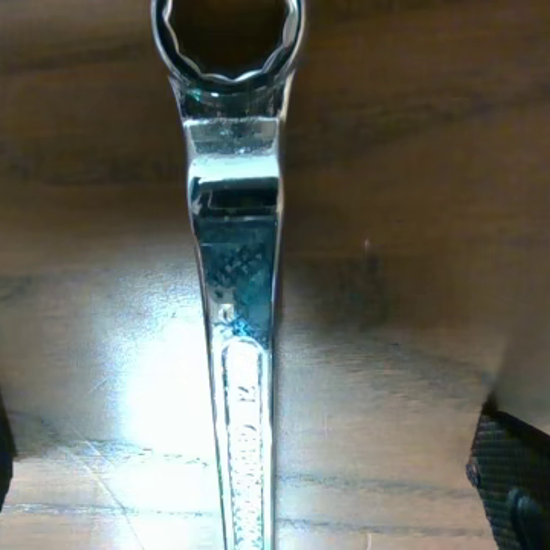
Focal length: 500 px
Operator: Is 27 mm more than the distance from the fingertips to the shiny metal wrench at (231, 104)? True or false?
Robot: False.
